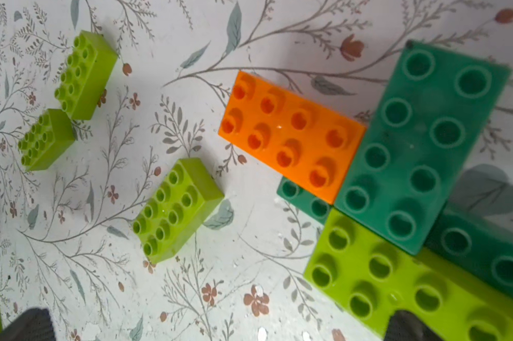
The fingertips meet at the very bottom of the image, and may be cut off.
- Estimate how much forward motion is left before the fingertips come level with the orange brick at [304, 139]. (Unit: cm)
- About 6.6 centimetres.
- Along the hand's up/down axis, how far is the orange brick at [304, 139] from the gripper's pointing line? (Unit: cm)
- Up by 2.2 centimetres.
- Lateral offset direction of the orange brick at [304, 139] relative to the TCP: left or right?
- Right.
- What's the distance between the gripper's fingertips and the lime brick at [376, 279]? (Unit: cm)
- About 6.1 centimetres.
